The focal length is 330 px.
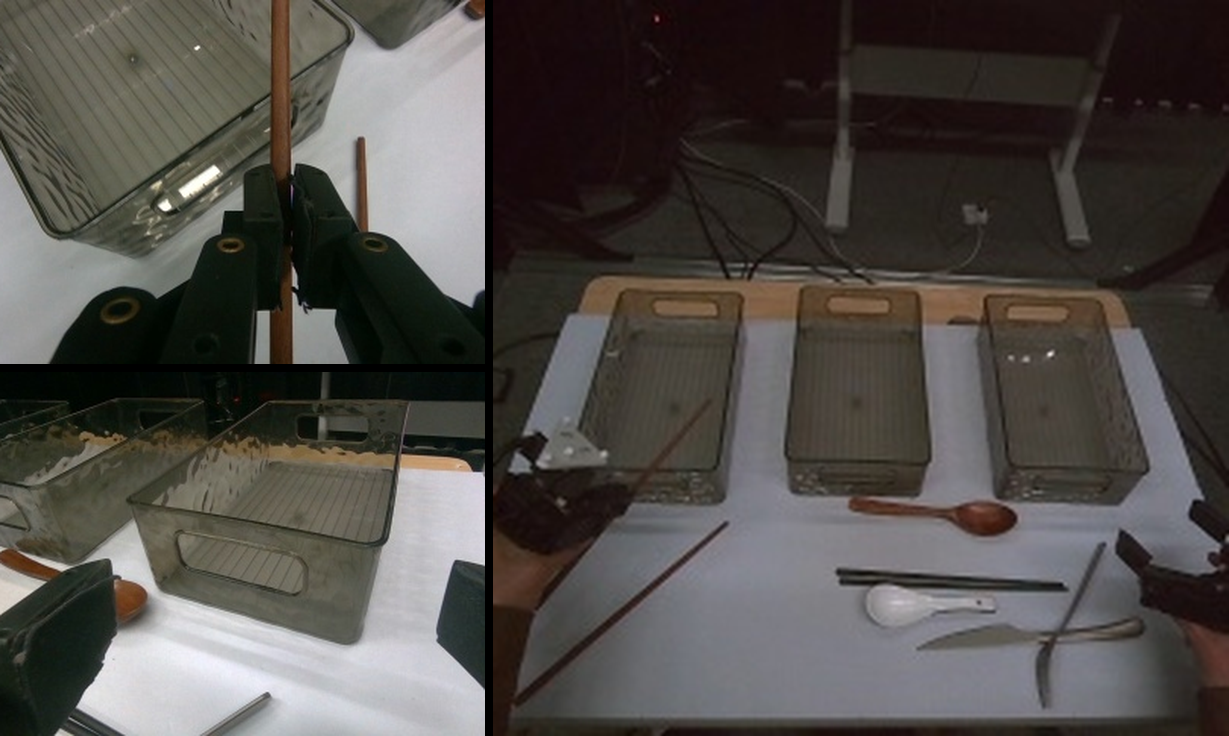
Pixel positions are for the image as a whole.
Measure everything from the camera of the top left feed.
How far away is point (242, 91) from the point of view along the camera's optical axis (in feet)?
0.746

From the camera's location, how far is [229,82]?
0.757 feet

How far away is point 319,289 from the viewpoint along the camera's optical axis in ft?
0.263

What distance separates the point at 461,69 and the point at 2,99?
0.284 metres

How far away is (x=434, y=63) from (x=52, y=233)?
0.252 metres

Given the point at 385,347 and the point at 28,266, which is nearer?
the point at 385,347

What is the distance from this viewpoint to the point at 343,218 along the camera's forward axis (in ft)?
0.254

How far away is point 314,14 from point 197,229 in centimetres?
13.4

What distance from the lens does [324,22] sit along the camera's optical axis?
15.8 centimetres

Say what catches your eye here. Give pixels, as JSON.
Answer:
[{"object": "bin", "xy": [67, 220]}]

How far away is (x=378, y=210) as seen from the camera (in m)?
0.195

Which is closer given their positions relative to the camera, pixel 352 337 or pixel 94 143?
pixel 352 337

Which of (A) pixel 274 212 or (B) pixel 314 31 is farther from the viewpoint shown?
(B) pixel 314 31

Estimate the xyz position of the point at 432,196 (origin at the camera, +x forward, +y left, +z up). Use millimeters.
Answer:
(195, -115, -9)

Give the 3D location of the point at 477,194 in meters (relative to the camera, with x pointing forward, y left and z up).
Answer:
(0.193, -0.142, -0.008)

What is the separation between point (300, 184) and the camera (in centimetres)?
9.5

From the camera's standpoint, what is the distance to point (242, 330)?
5.2 cm

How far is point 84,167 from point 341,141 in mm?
169
